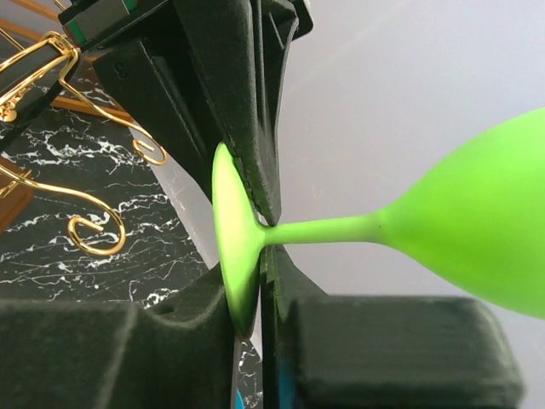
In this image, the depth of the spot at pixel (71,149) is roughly 0.600 meters.
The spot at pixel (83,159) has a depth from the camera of 0.610 meters.
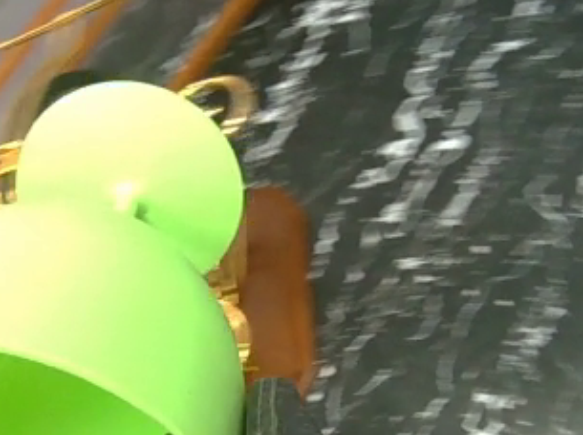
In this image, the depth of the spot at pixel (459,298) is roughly 0.574 meters.
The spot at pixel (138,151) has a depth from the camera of 0.242 meters.
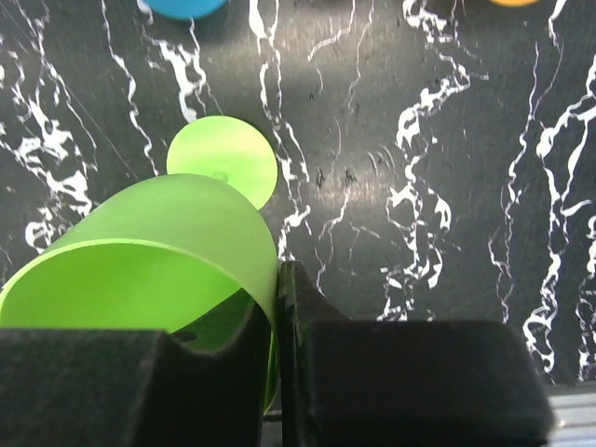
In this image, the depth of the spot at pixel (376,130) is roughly 0.261 meters.
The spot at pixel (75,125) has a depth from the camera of 0.248 meters.
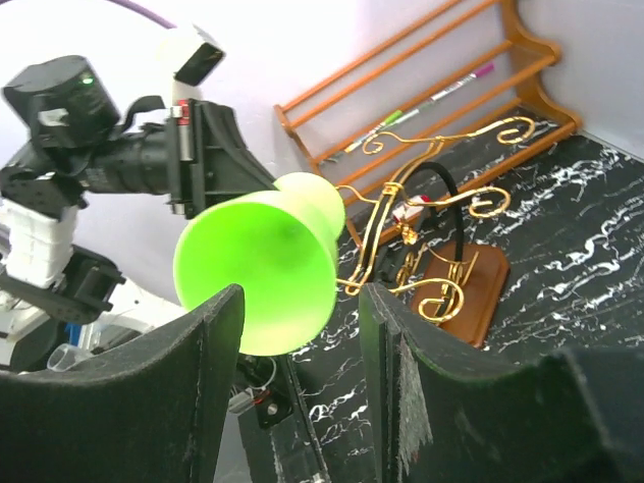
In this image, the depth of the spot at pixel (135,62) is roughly 0.680 meters.
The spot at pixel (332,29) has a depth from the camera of 0.733 meters.
